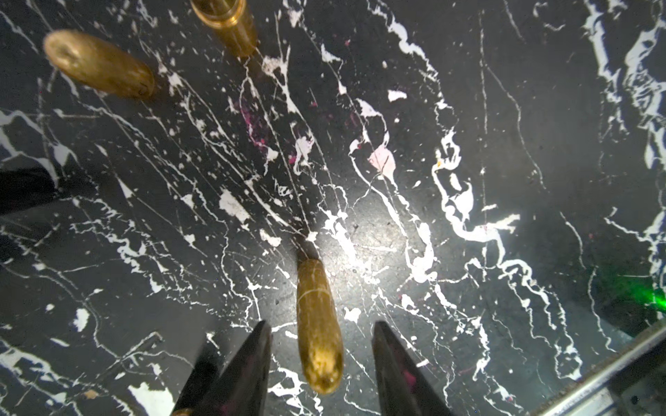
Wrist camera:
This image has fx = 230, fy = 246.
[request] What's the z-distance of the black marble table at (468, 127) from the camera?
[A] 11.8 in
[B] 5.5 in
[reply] B
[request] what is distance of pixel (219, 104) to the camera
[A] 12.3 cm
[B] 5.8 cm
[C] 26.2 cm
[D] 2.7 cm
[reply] A
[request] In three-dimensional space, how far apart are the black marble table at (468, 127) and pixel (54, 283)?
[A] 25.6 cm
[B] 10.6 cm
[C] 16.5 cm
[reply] A
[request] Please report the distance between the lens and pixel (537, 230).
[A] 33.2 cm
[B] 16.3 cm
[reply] B
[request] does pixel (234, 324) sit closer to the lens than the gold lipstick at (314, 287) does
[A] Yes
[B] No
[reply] B
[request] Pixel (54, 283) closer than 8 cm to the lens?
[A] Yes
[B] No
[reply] B
